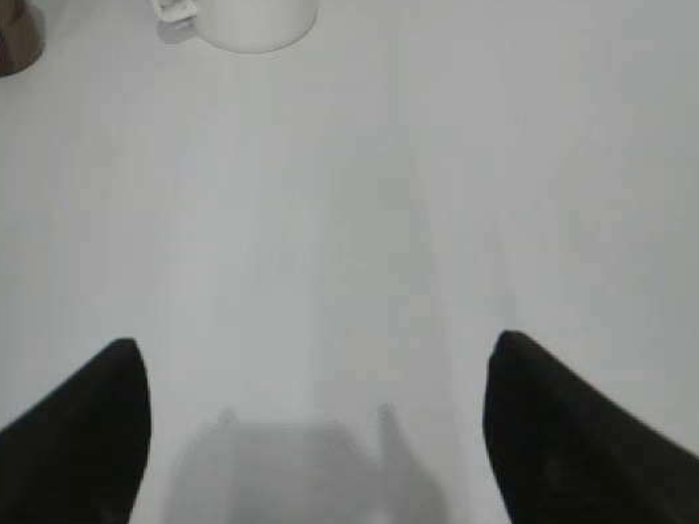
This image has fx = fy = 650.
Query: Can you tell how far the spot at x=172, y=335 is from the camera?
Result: The distance from the camera to the spot at x=172, y=335 is 0.312 metres.
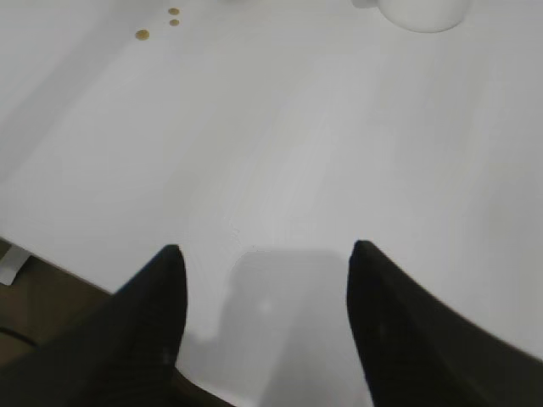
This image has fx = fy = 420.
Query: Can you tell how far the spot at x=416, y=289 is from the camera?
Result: The distance from the camera to the spot at x=416, y=289 is 0.091 metres.
